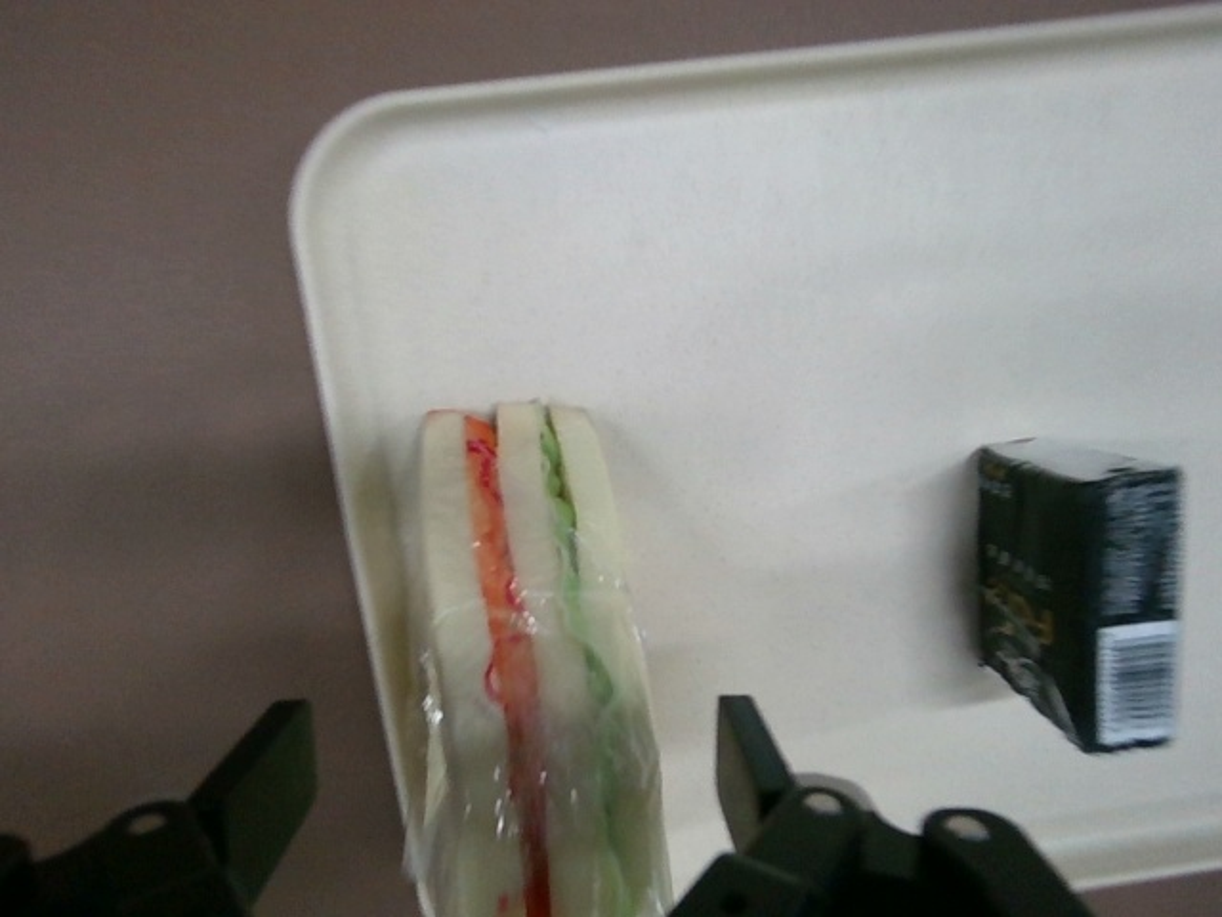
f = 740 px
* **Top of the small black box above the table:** 5.4 centimeters
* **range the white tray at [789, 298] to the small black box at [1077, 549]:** 10.0 centimeters
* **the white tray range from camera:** 21.5 centimeters
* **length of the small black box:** 7.8 centimeters
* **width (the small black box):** 5.1 centimeters
